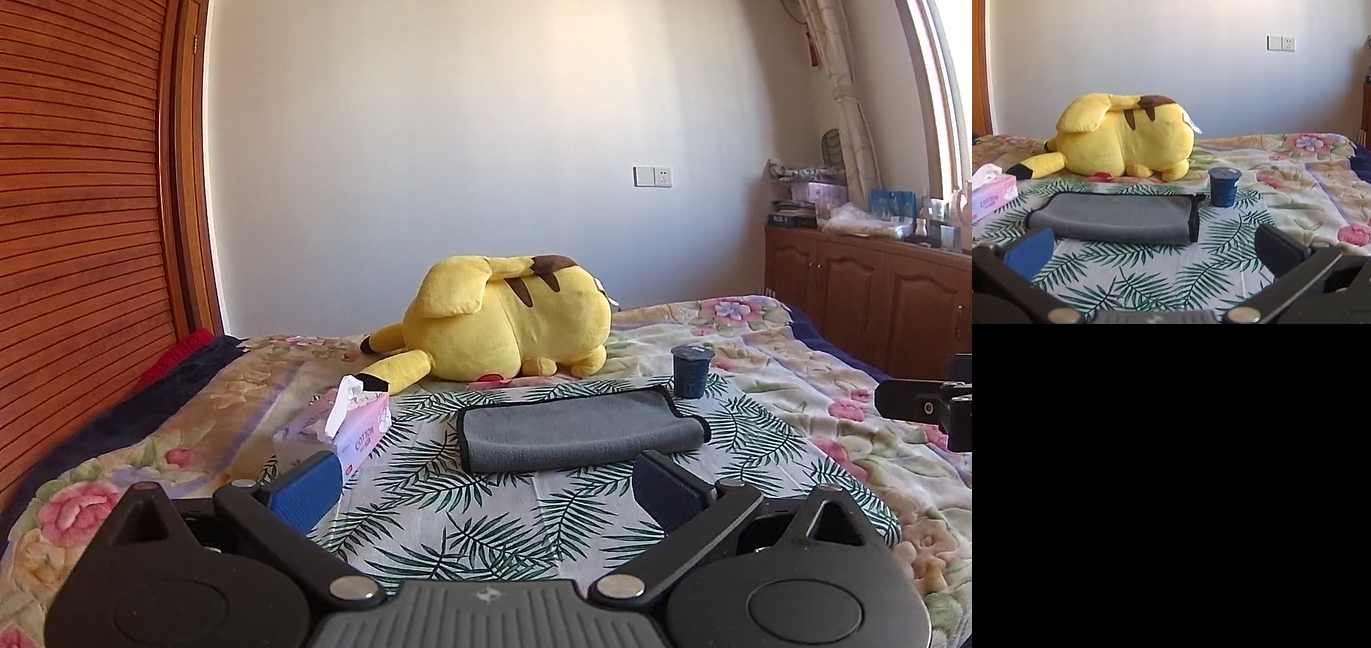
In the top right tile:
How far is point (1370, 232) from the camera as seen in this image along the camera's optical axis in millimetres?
506

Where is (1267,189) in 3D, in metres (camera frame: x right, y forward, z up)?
(0.234, 0.724, -0.068)

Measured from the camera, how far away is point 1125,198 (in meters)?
0.62

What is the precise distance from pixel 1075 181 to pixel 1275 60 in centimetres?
141.4

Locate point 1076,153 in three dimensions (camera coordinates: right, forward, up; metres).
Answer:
(-0.249, 0.776, 0.022)

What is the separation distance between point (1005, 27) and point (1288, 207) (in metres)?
2.03

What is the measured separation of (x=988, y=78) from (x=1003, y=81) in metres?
0.12

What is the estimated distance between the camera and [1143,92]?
178.6 cm

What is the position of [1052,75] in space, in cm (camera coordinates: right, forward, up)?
(-75.5, 179.6, 55.7)

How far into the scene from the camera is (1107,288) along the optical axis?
371 mm

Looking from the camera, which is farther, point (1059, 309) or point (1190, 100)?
point (1190, 100)

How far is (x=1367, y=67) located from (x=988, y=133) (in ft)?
8.41

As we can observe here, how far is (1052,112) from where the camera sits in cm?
187.8

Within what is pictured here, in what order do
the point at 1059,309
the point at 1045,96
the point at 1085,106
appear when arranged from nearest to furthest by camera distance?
the point at 1059,309 < the point at 1085,106 < the point at 1045,96

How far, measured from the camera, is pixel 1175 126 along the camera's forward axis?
78.3cm

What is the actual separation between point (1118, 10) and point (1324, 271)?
1.86 meters

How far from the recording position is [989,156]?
2.863 ft

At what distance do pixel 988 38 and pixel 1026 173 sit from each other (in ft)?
5.31

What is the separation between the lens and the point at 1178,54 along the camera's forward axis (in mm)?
1697

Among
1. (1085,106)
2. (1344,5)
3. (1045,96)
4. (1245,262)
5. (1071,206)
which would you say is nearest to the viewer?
(1245,262)

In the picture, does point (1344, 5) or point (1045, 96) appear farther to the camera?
point (1045, 96)

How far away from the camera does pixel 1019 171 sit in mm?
713

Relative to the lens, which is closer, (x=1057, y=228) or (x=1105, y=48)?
(x=1057, y=228)
